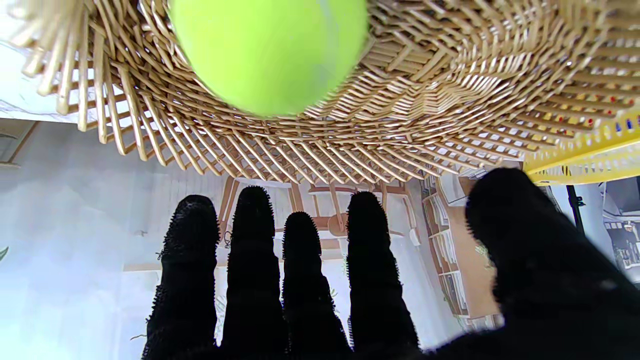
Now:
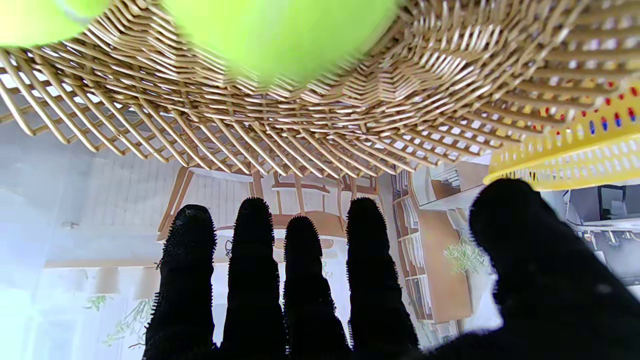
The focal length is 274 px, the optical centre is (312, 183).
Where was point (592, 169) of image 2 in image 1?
[624, 161]
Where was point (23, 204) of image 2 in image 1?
[101, 217]
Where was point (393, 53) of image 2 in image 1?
[440, 78]
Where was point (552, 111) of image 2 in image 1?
[581, 119]
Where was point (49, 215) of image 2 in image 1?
[123, 226]
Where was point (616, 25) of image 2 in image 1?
[629, 58]
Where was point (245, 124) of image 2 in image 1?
[310, 142]
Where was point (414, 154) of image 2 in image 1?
[456, 158]
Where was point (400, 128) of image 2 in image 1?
[443, 136]
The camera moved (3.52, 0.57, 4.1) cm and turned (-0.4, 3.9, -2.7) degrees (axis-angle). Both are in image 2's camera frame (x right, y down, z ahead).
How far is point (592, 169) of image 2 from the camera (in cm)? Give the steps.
In image 1: (624, 161)
Lens distortion: too large to triangulate
Estimated depth ~ 30.1 cm
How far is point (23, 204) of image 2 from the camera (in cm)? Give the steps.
In image 1: (101, 217)
Lens distortion: too large to triangulate
Estimated depth ~ 39.8 cm
